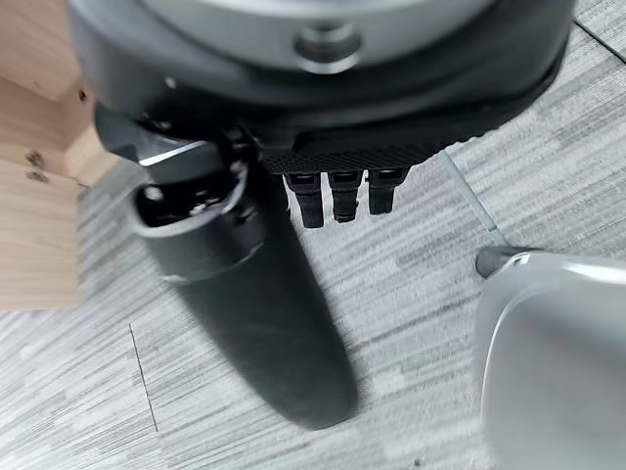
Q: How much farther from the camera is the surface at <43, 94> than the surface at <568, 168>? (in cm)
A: ~40.7 centimeters
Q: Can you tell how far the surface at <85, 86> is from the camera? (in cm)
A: ~85.4 centimeters
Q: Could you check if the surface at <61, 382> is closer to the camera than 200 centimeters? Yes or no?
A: yes
